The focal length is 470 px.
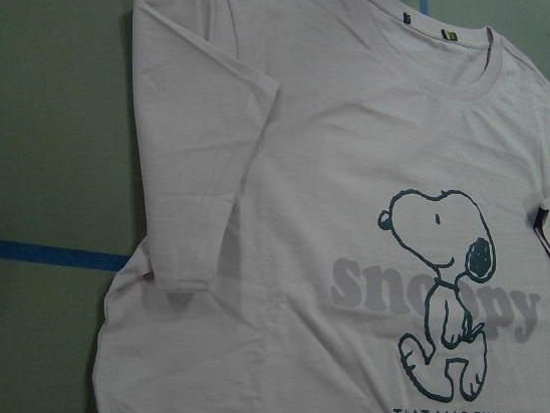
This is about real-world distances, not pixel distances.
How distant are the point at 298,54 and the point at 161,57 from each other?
0.373 ft

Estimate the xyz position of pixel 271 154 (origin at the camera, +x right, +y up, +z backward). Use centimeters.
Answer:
(-0.3, 3.9, -34.5)

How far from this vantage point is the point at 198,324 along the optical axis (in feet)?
0.95

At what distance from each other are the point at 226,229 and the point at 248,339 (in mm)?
73

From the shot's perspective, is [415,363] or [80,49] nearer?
[80,49]

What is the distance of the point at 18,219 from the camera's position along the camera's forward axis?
0.873 feet

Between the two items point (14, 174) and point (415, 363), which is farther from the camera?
point (415, 363)

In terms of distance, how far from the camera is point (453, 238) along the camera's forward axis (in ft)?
1.29

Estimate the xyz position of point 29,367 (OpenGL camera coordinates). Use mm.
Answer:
(-130, -85, -249)

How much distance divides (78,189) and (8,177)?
38mm

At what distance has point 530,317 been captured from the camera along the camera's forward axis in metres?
0.41

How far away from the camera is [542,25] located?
54.1 centimetres

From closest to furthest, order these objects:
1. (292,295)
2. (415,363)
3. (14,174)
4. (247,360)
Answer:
(14,174) → (247,360) → (292,295) → (415,363)

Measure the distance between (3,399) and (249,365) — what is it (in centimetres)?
13.5

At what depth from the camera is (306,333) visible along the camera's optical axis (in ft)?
1.04

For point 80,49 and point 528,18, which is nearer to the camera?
point 80,49

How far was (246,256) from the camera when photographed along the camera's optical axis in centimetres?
31.5

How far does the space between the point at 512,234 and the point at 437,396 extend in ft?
0.56

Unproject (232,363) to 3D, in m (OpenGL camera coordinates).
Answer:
(-0.026, -0.097, -0.292)

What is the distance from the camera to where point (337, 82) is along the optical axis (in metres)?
0.39

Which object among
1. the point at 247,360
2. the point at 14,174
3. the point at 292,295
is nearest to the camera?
the point at 14,174

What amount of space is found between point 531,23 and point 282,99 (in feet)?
1.18

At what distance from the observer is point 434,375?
0.35 m
